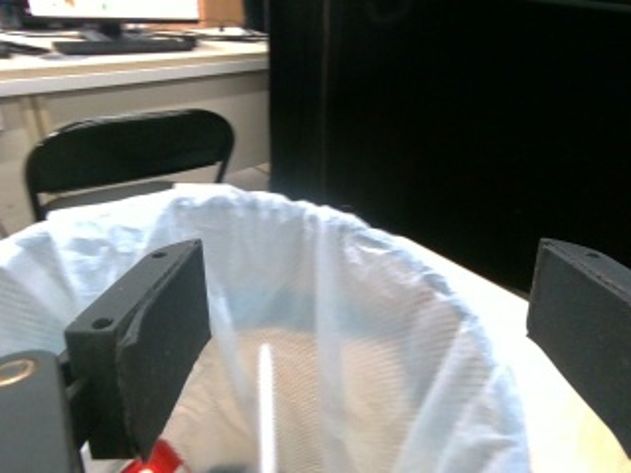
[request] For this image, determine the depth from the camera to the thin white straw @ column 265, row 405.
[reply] ~30.3 cm
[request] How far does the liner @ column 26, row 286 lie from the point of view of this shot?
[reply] ~20.1 cm
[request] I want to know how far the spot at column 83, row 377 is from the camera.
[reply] ~6.5 cm
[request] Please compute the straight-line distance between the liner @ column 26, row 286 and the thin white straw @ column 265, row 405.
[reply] ~17.2 cm
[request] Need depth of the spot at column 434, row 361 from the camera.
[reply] ~20.5 cm
